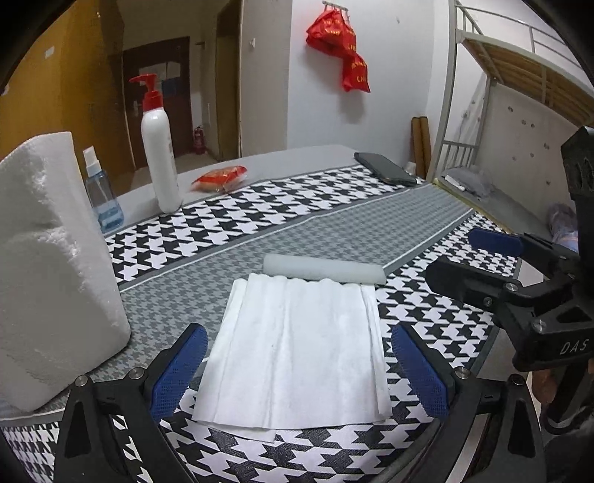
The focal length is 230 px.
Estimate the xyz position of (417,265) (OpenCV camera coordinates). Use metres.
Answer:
(0.125, 0.007, 0.216)

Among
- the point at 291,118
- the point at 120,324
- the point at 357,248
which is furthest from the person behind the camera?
the point at 291,118

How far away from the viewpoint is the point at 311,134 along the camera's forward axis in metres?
1.299

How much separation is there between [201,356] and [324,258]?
5.36 inches

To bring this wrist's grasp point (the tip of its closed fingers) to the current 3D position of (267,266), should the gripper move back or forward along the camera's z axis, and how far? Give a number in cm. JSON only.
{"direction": "forward", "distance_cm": 6.3}

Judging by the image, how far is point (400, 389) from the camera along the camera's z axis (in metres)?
0.124

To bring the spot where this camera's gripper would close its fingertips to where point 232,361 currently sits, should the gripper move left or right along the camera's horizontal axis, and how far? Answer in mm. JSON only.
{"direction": "left", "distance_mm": 42}

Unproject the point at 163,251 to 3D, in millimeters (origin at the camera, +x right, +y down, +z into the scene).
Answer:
(-149, -8, 220)

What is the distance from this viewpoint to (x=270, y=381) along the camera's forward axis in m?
0.128

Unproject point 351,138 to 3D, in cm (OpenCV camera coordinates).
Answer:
(38.2, -87.8, 147.6)

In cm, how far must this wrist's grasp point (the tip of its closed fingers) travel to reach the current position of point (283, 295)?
4.6

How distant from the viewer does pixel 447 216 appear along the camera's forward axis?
305mm

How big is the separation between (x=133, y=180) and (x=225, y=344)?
132.24 inches

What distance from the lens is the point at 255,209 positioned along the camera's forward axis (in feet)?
0.936

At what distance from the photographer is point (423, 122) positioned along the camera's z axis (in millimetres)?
1716

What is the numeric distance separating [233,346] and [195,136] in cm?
372.3

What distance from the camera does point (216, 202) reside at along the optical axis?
29.7 cm

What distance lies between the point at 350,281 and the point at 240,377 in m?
0.119

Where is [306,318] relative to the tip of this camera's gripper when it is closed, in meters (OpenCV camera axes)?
(0.006, 0.009, 0.034)

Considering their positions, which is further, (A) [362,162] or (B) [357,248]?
(A) [362,162]

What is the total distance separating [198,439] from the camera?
0.094 metres

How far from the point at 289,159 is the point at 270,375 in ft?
1.396

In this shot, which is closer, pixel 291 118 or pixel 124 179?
pixel 291 118

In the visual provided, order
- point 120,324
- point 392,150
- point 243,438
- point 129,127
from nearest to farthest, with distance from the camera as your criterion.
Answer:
point 243,438 < point 120,324 < point 392,150 < point 129,127

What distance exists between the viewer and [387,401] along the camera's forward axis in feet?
0.381

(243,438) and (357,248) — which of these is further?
(357,248)

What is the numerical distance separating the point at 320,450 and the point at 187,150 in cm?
394.3
